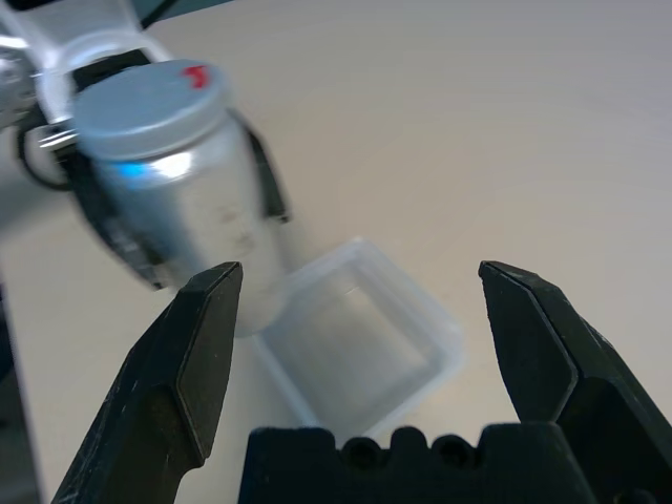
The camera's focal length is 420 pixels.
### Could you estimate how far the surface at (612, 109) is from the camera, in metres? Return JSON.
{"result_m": 0.443}

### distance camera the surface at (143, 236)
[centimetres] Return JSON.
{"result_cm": 16.0}

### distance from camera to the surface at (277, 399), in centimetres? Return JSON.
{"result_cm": 25.3}

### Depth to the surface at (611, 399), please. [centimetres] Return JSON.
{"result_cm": 7.4}

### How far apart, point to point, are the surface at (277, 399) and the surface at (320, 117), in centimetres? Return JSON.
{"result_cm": 32.5}

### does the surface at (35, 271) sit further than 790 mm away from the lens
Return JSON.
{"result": false}

